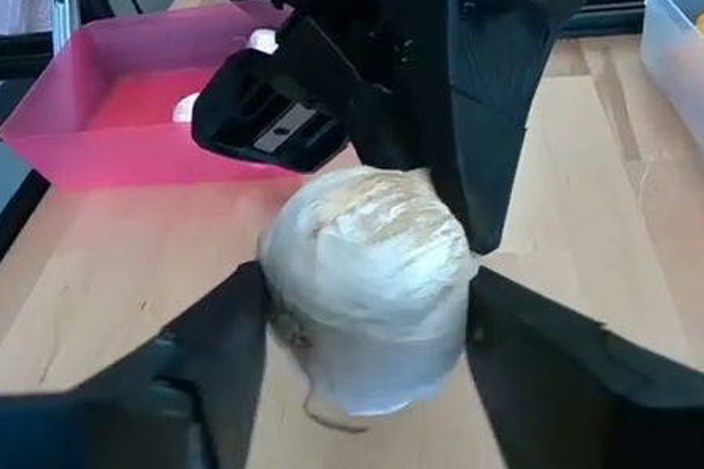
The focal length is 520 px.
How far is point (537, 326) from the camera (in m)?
0.07
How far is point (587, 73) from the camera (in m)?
0.44
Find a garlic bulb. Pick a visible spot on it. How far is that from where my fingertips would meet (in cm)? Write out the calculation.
Where the fingertips would meet: pixel (362, 289), depth ≈ 10.9 cm
Garlic bulb: pixel (364, 256), depth ≈ 9.9 cm
Forward = object depth - fingertip depth = 9.9 - 10.9 = -1.0 cm
Right of the fingertips ≈ -0.1 cm
Down from the fingertips ≈ -0.8 cm
Straight-line distance = sqrt(forward^2 + right^2 + down^2) = sqrt((-1.0)^2 + (-0.1)^2 + (-0.8)^2) = 1.3 cm
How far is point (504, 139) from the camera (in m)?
0.12
